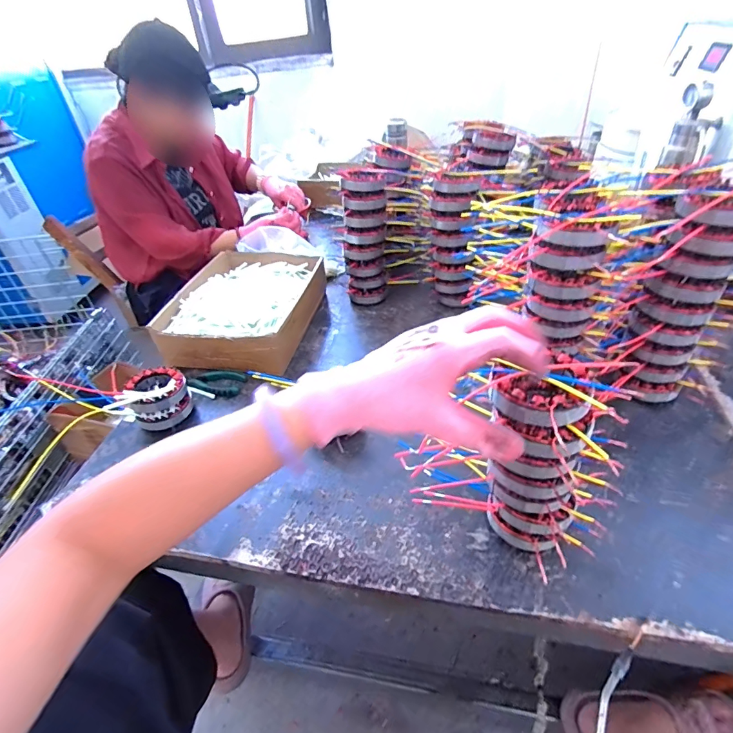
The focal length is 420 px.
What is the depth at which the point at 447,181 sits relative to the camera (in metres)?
0.77

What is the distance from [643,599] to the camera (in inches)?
17.00

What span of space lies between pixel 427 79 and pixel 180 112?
126.8 centimetres

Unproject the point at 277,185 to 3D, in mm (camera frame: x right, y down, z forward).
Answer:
(-259, -526, 1228)

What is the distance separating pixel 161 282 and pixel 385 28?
4.691 ft

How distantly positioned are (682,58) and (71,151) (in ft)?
7.22

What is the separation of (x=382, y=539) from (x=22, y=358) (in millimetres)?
1476

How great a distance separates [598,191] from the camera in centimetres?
54.2

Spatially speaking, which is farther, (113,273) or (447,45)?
(447,45)

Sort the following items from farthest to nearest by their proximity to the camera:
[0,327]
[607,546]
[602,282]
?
[0,327] > [602,282] > [607,546]

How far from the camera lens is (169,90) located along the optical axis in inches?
36.44

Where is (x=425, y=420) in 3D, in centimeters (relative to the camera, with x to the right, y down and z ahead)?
(3.9, 3.6, 27.9)

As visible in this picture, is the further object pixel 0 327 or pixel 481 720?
pixel 0 327

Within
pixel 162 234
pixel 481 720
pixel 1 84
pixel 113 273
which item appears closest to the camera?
pixel 481 720

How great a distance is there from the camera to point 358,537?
20.05 inches

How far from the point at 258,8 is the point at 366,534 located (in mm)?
1883

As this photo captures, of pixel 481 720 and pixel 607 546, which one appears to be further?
pixel 481 720

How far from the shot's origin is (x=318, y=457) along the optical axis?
602mm

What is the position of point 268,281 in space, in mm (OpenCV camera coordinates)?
(-207, -179, 890)

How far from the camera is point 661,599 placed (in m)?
0.43

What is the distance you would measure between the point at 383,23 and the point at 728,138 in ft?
5.12

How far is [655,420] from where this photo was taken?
605mm

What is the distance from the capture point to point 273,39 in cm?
164.2
